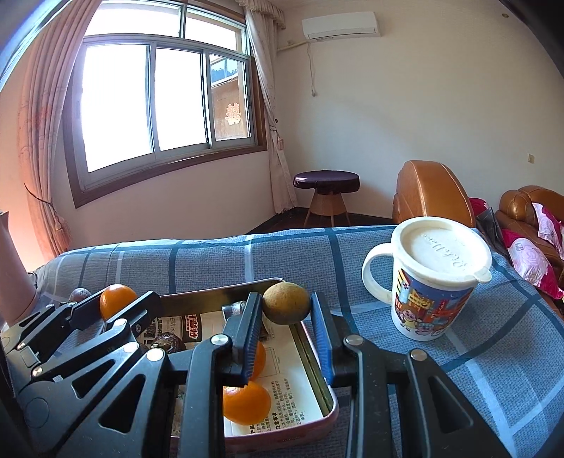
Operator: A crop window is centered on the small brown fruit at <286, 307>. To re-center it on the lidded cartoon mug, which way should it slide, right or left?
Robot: Right
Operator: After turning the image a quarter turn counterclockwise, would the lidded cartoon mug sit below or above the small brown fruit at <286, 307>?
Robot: Above
